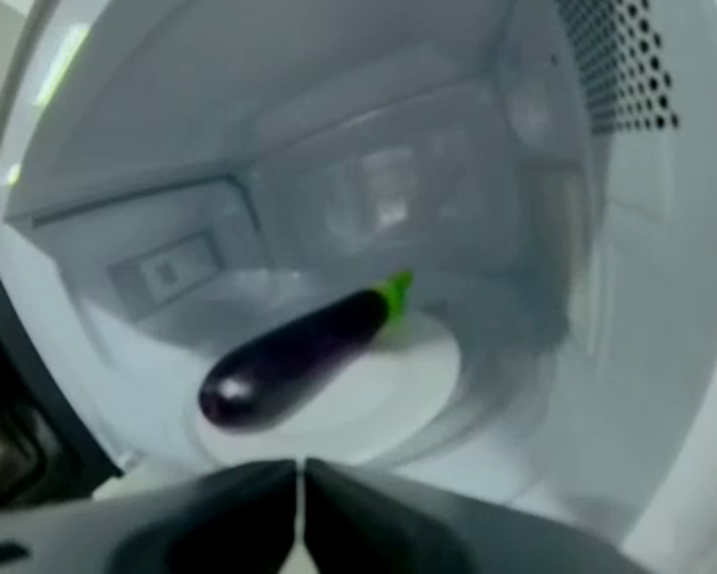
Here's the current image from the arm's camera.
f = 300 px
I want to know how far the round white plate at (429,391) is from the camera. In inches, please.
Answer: 5.9 in
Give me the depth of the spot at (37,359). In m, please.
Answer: 0.129 m
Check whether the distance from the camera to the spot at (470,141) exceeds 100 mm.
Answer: yes
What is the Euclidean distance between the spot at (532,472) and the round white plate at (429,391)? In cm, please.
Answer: 6.2 cm
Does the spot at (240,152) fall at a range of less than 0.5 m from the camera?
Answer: yes
